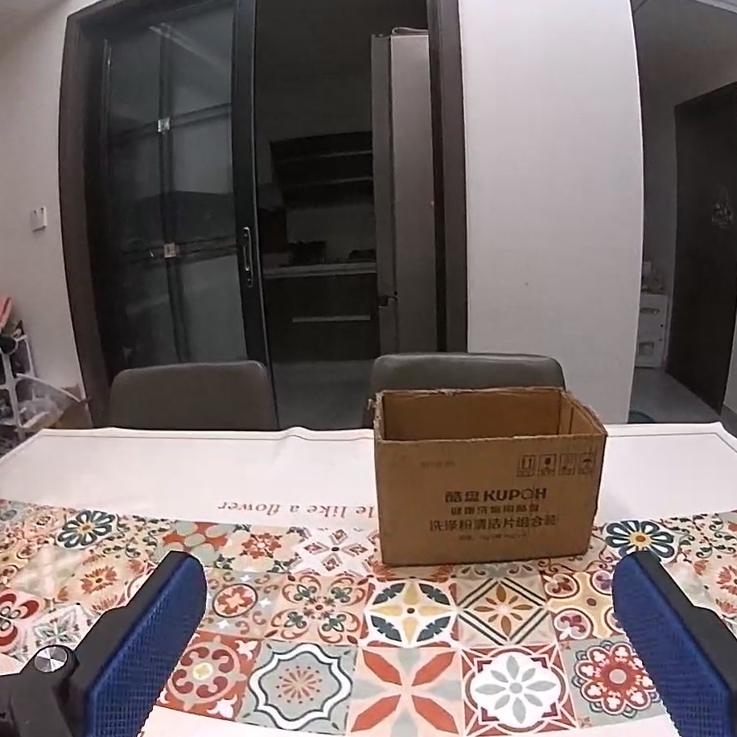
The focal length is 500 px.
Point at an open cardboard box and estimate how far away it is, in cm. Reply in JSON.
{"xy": [489, 492], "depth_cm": 48.8}
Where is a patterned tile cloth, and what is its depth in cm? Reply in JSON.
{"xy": [415, 632], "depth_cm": 43.4}
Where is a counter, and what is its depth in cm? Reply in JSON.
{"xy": [335, 455], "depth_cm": 79.0}
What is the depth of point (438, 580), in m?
0.505
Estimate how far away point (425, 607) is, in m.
0.466
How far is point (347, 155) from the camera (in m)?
3.293
